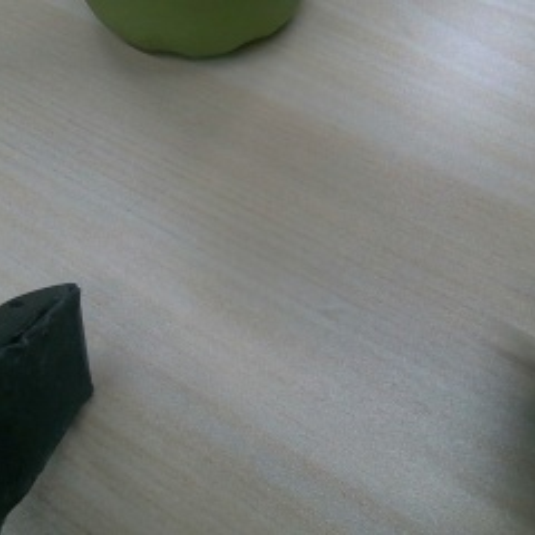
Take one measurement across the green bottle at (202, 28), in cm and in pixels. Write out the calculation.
True size ≈ 4.7 cm
Opposite edges: (110, 28), (279, 28)
Size in pixels = 279 − 110 = 169 px
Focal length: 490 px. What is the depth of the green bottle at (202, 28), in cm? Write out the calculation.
Distance = focal length × true size / size in pixels = 490 × 4.7 / 169 = 13.6 cm
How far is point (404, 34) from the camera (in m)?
0.146
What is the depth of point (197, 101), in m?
0.133
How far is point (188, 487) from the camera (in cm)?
9.0
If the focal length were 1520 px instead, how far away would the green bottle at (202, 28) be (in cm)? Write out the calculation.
Distance = focal length × true size / size in pixels = 1520 × 4.7 / 169 = 42.3 cm
